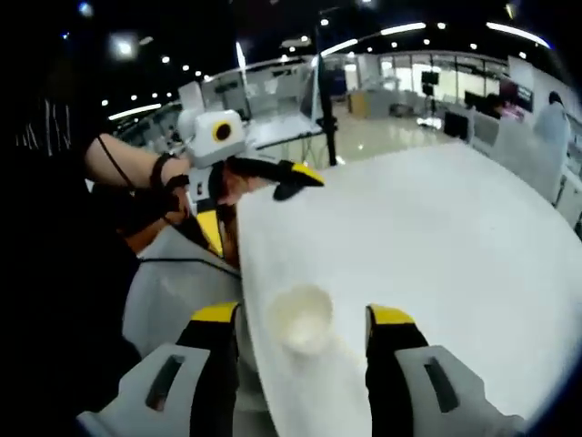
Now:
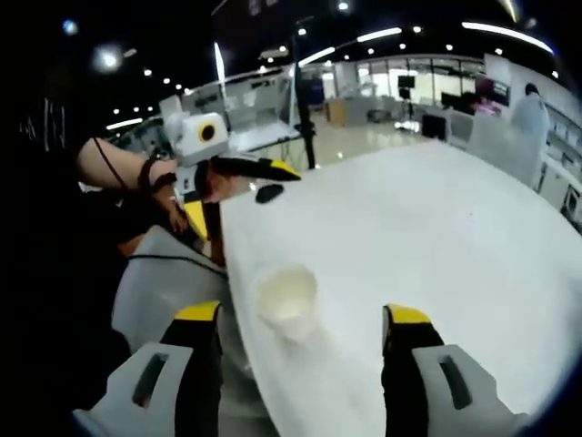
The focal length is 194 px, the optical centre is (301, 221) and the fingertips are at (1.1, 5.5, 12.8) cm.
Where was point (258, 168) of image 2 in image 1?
[278, 171]
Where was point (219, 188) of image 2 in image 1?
[236, 188]
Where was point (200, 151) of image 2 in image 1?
[215, 152]
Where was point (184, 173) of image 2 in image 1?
[197, 176]
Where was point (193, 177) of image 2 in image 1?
[207, 180]
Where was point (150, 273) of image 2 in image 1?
[163, 276]
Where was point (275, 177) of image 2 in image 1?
[295, 181]
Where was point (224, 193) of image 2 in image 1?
[241, 193]
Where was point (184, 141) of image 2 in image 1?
[197, 141]
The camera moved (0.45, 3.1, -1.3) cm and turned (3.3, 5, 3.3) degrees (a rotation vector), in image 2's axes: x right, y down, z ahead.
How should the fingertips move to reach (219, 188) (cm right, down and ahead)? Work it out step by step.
Match in image 1: (236, 188)
Lens distortion: too large to triangulate
Depth by eye ≈ 28.3 cm
Right of the camera ≈ -12.9 cm
Down from the camera ≈ -5.3 cm
From the fingertips = (right, down, depth) - fingertips = (-12.9, -5.3, 28.3) - (1.1, 5.5, 12.8) = (-14.0, -10.8, 15.5) cm
Would the fingertips close on that exact spot? no
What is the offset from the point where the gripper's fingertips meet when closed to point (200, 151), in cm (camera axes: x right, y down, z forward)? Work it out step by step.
Match in image 1: (215, 152)
Lens distortion: too large to triangulate
Depth by eye ≈ 22.6 cm
Right of the camera ≈ -13.7 cm
Down from the camera ≈ -9.6 cm
From the fingertips = (right, down, depth) - fingertips = (-13.7, -9.6, 22.6) - (1.1, 5.5, 12.8) = (-14.8, -15.1, 9.8) cm
Would the fingertips close on that exact spot? no
